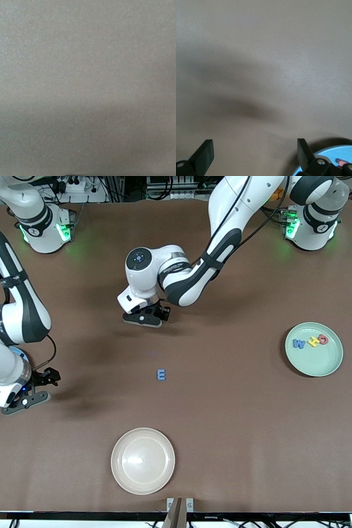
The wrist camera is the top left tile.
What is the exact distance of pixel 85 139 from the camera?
14.9 cm

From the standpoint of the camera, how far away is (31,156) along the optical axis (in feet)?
0.508

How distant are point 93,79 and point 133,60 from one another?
22 millimetres

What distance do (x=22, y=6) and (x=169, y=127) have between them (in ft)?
0.307

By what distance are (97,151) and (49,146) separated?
0.99 inches

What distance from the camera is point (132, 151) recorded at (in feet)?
0.478

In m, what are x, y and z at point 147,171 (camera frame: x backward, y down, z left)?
(-0.145, 0.043, -0.031)

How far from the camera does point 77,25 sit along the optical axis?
0.144 metres

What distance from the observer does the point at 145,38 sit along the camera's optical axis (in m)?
0.139

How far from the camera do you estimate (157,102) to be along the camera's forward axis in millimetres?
141

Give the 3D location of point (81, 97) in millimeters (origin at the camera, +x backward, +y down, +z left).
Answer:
(-147, 5, 3)

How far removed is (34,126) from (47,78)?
2.5 cm

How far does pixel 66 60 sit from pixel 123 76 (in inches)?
1.16

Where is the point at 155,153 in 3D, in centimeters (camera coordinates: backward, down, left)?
(-14.4, 3.3, -3.4)

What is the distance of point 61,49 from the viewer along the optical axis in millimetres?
146

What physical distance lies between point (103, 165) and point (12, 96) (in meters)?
0.058

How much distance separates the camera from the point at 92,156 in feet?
0.490

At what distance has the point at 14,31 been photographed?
5.88 inches
